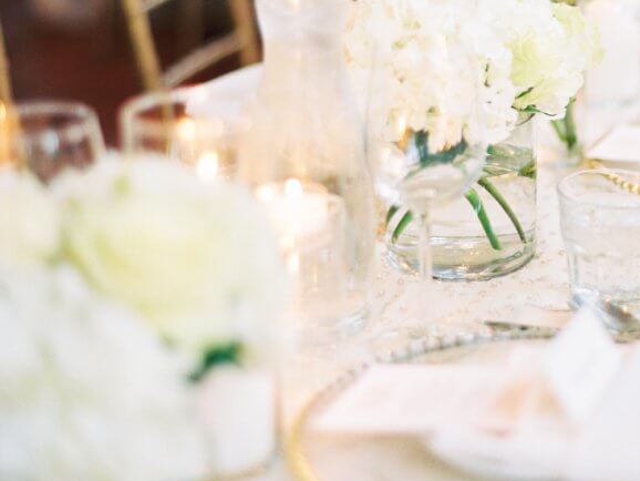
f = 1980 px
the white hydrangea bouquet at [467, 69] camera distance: 1.42 m
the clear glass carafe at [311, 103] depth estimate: 1.39 m
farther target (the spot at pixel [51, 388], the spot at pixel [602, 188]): the spot at pixel [602, 188]
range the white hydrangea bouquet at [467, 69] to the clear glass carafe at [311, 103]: 0.11 m
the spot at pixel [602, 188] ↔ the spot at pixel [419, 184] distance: 0.22 m
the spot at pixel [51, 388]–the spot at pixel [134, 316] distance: 0.06 m
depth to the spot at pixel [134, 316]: 1.09 m
